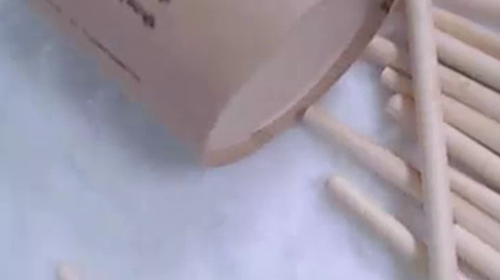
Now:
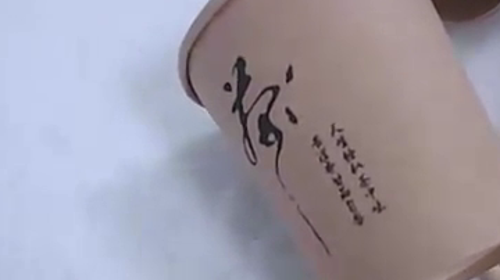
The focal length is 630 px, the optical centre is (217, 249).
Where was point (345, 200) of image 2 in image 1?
out of view
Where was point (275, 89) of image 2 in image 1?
out of view
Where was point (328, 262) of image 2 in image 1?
[143, 92]
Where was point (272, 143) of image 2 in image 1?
out of view
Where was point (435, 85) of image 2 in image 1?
out of view
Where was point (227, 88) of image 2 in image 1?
out of view
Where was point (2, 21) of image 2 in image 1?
out of view
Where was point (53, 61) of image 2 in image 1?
out of view
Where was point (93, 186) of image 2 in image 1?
out of view
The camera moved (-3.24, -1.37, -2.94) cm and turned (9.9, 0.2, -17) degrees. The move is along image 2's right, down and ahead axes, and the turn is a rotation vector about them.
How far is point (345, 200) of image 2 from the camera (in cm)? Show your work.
Same point in image 1: out of view, so can't triangulate
Depth by eye ≈ 13.4 cm
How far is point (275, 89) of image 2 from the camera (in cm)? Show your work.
Same point in image 1: out of view, so can't triangulate
Depth by eye ≈ 13.9 cm
